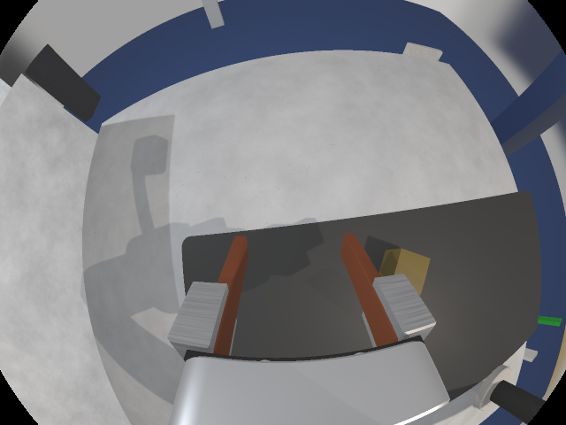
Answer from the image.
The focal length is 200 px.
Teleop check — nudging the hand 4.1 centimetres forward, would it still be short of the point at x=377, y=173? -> Yes
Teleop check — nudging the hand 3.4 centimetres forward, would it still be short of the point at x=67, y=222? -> Yes
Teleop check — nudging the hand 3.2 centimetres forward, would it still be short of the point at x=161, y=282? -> No
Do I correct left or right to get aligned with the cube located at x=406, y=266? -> Right
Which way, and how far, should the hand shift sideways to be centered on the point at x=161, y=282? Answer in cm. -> Left 15 centimetres
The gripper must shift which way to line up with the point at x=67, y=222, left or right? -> Left
